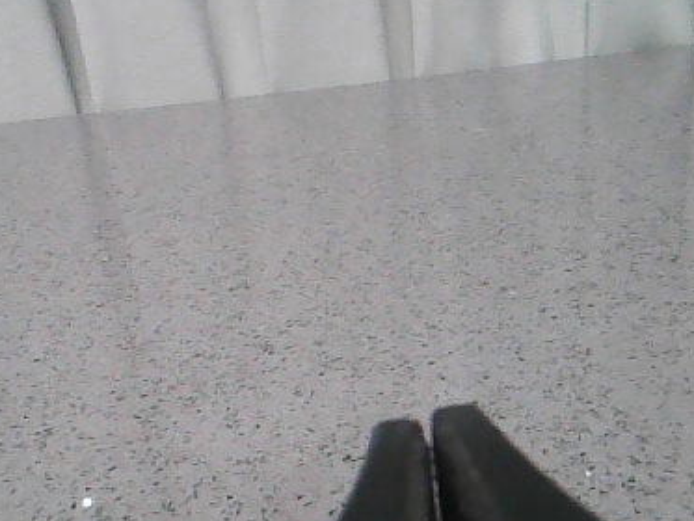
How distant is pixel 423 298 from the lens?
1.232 ft

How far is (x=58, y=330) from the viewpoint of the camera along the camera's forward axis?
0.384 m

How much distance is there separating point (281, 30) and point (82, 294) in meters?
0.360

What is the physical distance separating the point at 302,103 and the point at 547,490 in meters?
0.624

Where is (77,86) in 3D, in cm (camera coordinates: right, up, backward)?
(-20.9, 13.5, -71.9)

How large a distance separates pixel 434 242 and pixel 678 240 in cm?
10.7

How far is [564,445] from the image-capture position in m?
0.276

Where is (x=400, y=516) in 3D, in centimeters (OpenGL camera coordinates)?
(0.5, -2.4, -8.5)

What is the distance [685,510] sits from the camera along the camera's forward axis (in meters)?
0.245

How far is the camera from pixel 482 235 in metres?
0.430

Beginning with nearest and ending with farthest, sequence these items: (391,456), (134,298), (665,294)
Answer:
(391,456) → (665,294) → (134,298)

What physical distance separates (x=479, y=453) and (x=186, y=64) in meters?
0.655

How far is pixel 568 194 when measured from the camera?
0.467m

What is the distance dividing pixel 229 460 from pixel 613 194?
0.857 feet

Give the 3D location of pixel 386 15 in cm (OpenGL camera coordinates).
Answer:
(3.0, 19.0, -71.9)

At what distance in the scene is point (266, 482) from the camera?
0.900 ft

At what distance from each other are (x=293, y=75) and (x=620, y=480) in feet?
1.722

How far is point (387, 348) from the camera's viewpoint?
340 mm

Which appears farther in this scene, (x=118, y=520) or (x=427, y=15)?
(x=427, y=15)

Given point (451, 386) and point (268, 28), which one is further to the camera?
point (268, 28)

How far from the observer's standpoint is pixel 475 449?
98 mm

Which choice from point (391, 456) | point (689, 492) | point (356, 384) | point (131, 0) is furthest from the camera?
point (131, 0)
